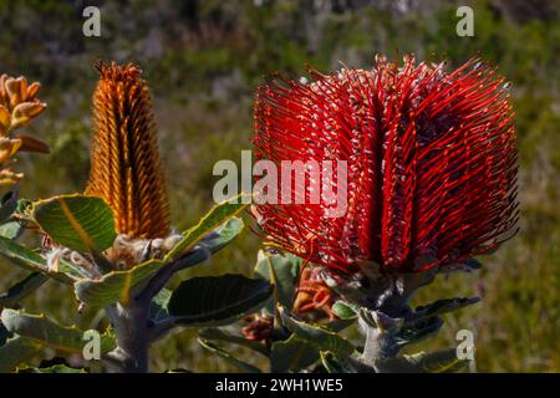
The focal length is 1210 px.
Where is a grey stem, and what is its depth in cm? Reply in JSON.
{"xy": [386, 317], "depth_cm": 49.6}
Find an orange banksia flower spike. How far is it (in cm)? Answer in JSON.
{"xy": [127, 153], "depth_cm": 50.3}
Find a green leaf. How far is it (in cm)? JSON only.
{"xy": [217, 300], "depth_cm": 54.7}
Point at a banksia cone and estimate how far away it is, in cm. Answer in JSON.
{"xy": [396, 163], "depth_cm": 50.0}
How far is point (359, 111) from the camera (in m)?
0.507
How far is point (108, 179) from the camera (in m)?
0.508
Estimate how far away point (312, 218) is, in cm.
51.4
